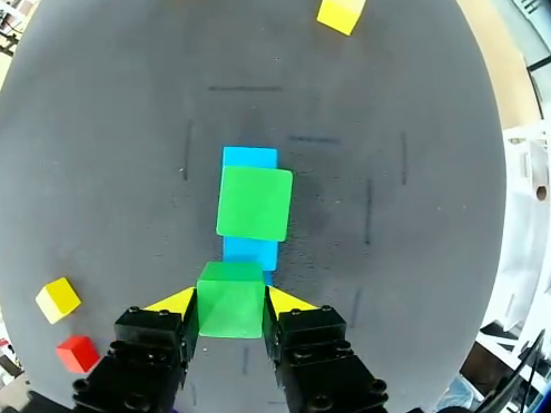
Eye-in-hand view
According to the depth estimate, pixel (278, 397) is 16.3 cm from the camera.
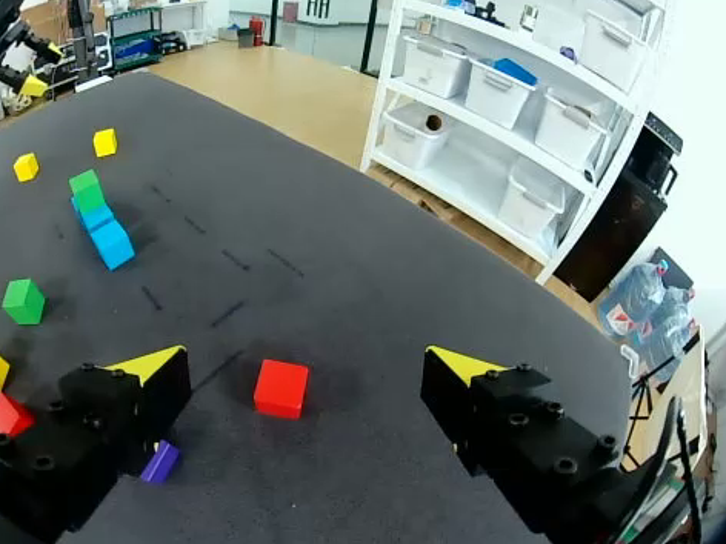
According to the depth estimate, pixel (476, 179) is 157.2 cm from the camera.
